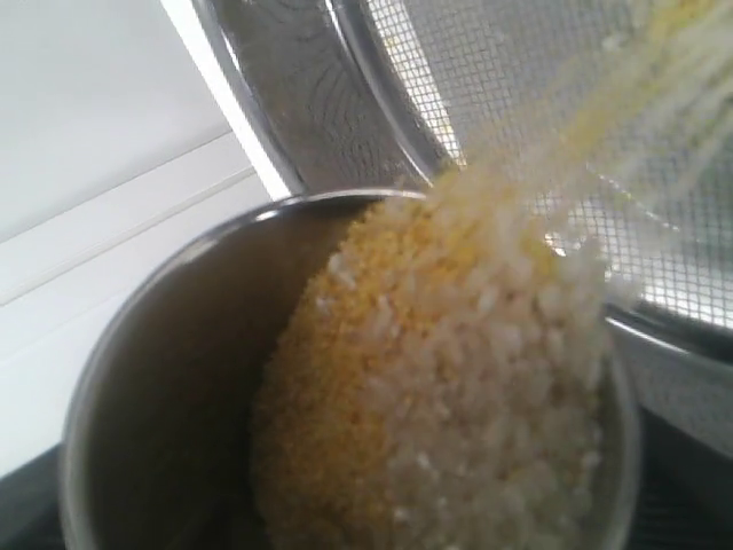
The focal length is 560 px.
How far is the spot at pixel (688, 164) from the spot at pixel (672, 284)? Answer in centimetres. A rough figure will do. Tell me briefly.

That's roughly 3 cm.

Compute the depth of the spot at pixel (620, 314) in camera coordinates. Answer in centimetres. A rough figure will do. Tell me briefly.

I'd say 15 cm.

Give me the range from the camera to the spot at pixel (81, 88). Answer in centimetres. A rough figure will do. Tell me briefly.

Its depth is about 73 cm.

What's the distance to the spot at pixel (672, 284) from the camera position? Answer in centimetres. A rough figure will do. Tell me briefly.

14 cm, roughly.

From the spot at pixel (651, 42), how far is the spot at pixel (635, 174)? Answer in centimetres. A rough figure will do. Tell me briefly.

About 3 cm apart.

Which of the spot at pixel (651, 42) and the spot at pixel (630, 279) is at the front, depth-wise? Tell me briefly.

Looks like the spot at pixel (651, 42).

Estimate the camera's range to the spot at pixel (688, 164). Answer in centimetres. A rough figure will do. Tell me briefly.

It's 13 cm away.

